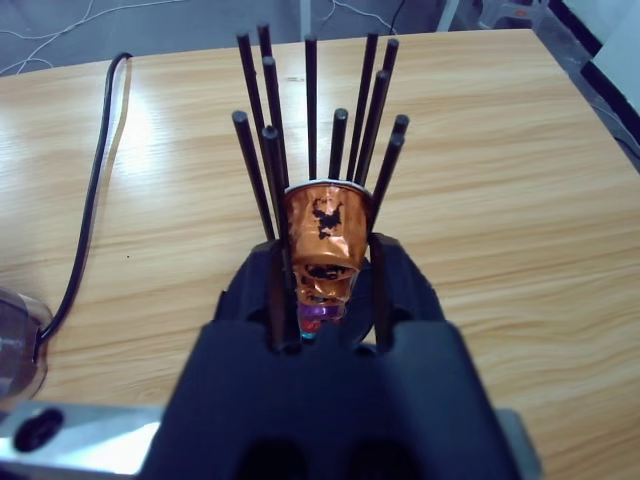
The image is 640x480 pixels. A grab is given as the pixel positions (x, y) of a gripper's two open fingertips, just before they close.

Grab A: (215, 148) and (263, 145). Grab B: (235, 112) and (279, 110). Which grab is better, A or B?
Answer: B

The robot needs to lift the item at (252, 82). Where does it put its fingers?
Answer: [[228, 115], [285, 109]]

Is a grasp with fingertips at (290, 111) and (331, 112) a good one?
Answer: Yes

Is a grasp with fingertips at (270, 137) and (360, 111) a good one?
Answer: No

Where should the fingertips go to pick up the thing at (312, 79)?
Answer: [[289, 110], [332, 113]]

